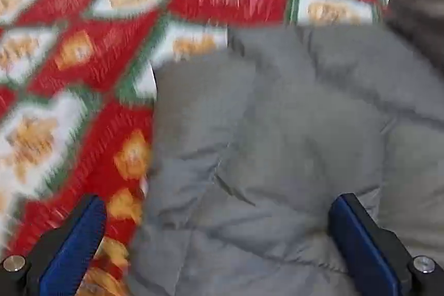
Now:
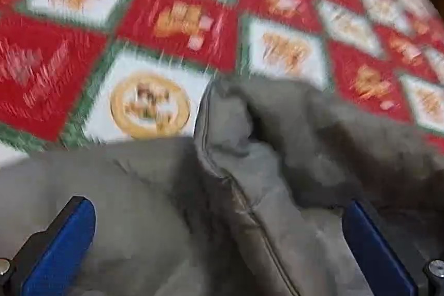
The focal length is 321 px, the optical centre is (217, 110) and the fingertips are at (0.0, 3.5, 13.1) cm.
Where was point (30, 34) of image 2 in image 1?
out of view
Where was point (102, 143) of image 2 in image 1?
[319, 26]
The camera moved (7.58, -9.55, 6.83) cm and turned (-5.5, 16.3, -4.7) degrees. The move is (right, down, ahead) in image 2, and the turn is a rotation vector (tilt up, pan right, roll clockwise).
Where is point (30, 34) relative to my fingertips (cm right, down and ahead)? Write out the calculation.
Match in image 1: out of view, so can't triangulate
Depth by eye ≈ 19.6 cm
Right of the camera ≈ -13.3 cm
Down from the camera ≈ -5.4 cm
Offset = (right, down, depth) − fingertips = (-13.3, -5.4, 19.6) − (0.0, 3.5, 13.1) = (-13.3, -8.9, 6.5) cm
Between the fingers? no
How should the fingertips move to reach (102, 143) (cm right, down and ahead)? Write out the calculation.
Match in image 1: (319, 26)
Lens distortion: small
Corrected for the turn = (319, 26) rotated by (5.5, -16.3, 4.7) degrees = (233, 2)
Parallax in y = 2 − 143 = -141 px
Pixels from centre = 2 − 110 = -108 px
Depth = (focal length × move down − pixels from centre × move ahead) / parallax = (321 × (-9.55) − (-108) × 6.83) / (-141) = (-3065.55 − (-737.64)) / (-141) = -2327.91 / (-141) = 16.5 cm
Right of the camera ≈ -6.2 cm
Down from the camera ≈ 1.8 cm
Offset = (right, down, depth) − fingertips = (-6.2, 1.8, 16.5) − (0.0, 3.5, 13.1) = (-6.2, -1.7, 3.4) cm
Between the fingers? no
